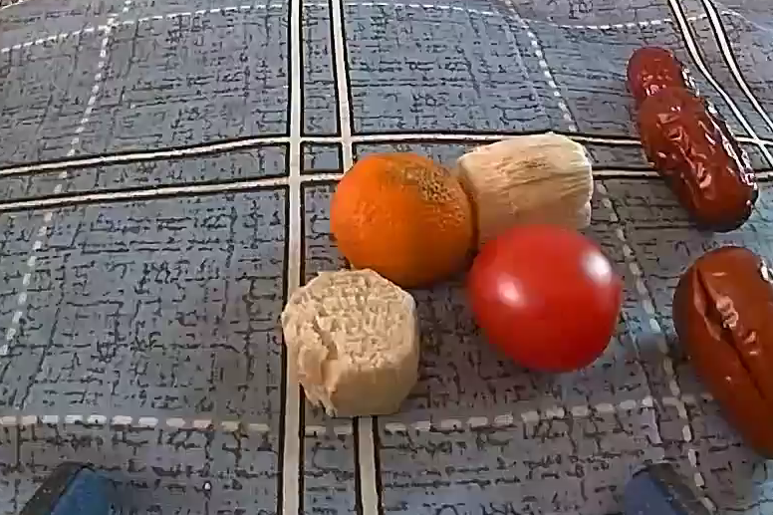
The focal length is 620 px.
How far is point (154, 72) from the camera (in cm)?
19.2
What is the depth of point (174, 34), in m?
0.204
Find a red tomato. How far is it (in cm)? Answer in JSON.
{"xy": [545, 297], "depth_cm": 11.2}
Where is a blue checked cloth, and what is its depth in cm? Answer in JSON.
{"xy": [131, 177], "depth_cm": 16.3}
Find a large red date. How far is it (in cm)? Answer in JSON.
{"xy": [749, 352], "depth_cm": 10.5}
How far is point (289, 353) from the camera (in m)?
0.118
